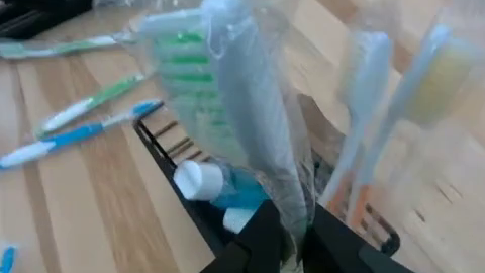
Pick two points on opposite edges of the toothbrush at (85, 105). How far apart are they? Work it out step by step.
Actual size ≈ 13.2 cm
Edges: (34, 133), (144, 75)
Size in pixels = √((144 - 34)² + (133 - 75)²) = 124 px
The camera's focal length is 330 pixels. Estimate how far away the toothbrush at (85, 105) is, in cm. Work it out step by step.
Distance from the camera = focal length · actual size / size in pixels = 330 · 13.2 / 124 = 35.1 cm
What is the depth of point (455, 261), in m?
0.23
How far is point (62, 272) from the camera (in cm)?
27.1
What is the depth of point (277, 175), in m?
0.09
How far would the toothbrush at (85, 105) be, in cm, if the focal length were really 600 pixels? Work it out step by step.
Distance from the camera = focal length · actual size / size in pixels = 600 · 13.2 / 124 = 63.9 cm
